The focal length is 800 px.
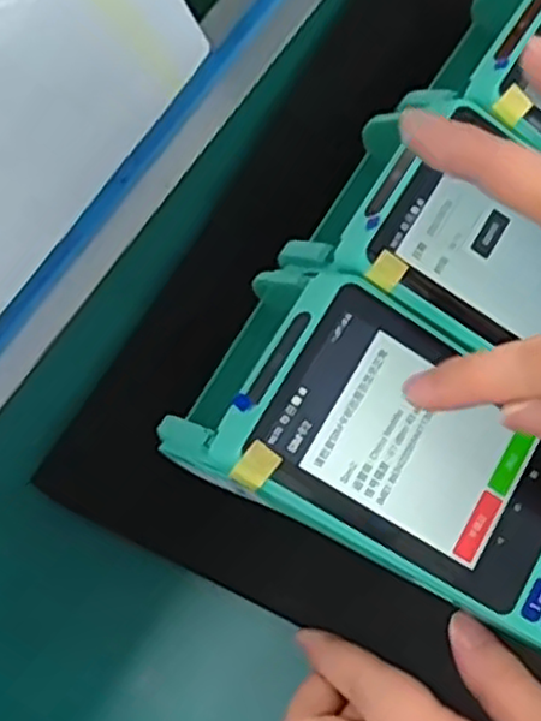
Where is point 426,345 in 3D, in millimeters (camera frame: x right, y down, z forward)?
(52, -4, 263)

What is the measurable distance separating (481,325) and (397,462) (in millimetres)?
55

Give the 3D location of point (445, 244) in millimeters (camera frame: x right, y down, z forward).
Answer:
(59, -38, 271)

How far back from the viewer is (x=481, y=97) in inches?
11.28

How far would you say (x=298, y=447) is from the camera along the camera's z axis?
25.0cm

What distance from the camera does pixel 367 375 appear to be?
25.8 cm

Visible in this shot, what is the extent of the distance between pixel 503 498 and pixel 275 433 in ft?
0.26

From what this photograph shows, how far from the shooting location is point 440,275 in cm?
26.8

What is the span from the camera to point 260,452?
245mm

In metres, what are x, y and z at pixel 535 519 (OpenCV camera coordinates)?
(0.088, 0.053, 0.252)

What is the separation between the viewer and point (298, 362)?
0.26 meters

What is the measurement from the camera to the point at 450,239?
271 millimetres

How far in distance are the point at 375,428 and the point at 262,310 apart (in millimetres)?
75

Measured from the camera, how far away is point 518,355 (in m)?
0.21

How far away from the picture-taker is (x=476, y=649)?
9.81 inches
